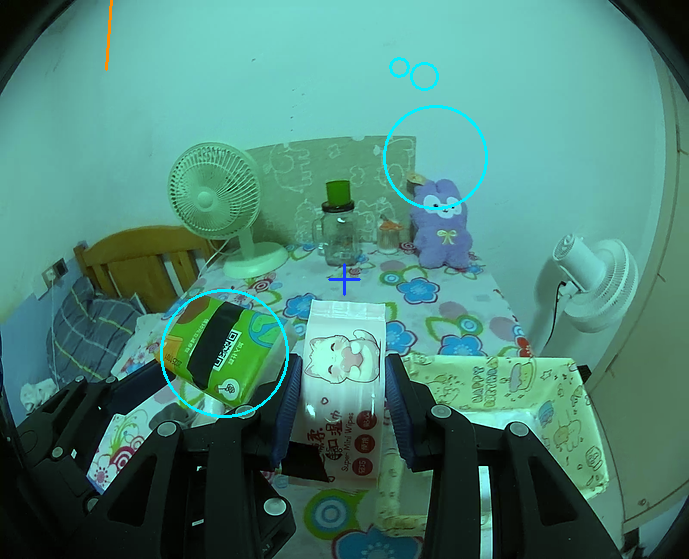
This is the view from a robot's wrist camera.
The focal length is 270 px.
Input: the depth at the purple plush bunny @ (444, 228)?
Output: 53.2 centimetres.
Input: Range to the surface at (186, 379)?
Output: 11.7 centimetres.
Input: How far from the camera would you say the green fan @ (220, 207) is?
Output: 45.8 centimetres.
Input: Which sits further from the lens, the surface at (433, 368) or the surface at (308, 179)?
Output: The surface at (308, 179).
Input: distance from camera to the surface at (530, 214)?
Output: 58.9 centimetres.
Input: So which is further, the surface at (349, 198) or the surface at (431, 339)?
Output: The surface at (349, 198).
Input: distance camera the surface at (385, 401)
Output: 11.5 centimetres.
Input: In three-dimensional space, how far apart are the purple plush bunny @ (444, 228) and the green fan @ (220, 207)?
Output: 46.4 centimetres.
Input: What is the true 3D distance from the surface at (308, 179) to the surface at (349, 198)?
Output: 17.1 centimetres.
